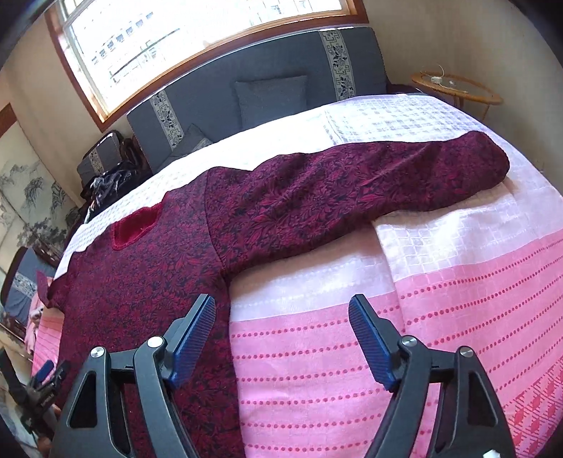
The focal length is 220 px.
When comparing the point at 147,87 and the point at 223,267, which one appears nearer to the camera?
the point at 223,267

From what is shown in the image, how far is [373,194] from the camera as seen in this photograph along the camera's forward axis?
20.8 centimetres

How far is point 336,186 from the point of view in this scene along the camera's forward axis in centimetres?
23.4

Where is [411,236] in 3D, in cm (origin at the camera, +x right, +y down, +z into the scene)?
(11.8, 0.5, 17.4)

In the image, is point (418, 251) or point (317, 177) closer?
point (418, 251)

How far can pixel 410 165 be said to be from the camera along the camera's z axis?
0.717 feet

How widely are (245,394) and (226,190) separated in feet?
0.826

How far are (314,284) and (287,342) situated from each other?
2.20 inches

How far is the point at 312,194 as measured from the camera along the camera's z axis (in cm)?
24.2

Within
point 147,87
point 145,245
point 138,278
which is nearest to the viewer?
point 138,278

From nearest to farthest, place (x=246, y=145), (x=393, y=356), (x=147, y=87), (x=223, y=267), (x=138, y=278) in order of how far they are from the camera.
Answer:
(x=393, y=356), (x=223, y=267), (x=138, y=278), (x=246, y=145), (x=147, y=87)

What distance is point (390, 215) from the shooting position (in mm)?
197

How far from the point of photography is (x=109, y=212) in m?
0.509

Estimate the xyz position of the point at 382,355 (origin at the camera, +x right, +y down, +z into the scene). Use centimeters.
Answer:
(3.7, 4.6, 6.4)

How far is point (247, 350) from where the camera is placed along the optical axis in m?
0.165

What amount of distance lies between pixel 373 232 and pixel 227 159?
0.319 m

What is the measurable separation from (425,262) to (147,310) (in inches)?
11.33

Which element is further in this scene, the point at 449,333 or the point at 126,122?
the point at 126,122

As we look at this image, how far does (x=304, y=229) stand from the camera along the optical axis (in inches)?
8.47

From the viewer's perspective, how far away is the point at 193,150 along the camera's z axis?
44.62 inches

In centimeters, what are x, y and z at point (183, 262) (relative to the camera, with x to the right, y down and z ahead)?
(-11.3, 3.8, 23.4)

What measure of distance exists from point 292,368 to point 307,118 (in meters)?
0.451

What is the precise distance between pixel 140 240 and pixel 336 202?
0.312 meters
